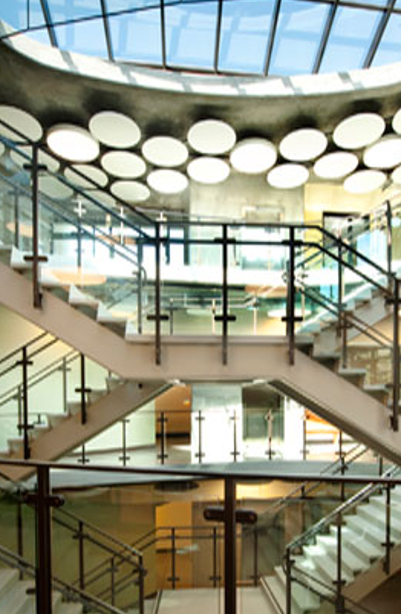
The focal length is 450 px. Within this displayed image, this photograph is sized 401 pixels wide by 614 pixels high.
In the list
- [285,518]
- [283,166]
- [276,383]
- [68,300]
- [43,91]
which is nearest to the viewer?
[285,518]

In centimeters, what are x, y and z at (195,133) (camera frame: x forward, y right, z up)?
(833, -7, 306)

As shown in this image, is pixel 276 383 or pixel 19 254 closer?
pixel 19 254

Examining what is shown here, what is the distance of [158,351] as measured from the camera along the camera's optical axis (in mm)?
4228

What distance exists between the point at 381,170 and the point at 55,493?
30.8ft

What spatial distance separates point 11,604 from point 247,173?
862 cm

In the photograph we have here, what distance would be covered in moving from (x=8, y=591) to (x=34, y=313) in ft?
7.60

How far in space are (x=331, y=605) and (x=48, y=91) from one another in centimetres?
813

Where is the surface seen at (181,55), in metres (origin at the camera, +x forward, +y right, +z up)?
(8.78, -0.33, 4.61)

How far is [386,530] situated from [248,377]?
194cm

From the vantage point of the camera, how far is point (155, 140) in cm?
843

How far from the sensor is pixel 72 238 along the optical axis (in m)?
4.59

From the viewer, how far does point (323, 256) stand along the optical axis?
4913 millimetres

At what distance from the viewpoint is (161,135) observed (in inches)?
343

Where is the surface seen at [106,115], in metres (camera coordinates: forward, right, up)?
(7.97, -1.56, 3.18)

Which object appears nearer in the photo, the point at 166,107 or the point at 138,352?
the point at 138,352

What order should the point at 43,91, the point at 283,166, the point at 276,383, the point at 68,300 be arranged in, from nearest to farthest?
the point at 68,300 < the point at 276,383 < the point at 43,91 < the point at 283,166

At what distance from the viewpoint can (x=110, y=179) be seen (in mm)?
9571

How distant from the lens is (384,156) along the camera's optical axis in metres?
8.65

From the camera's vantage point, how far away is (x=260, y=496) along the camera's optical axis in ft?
5.05

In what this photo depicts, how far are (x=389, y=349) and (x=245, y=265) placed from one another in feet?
5.73

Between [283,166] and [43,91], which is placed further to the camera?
[283,166]

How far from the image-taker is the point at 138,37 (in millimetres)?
8259
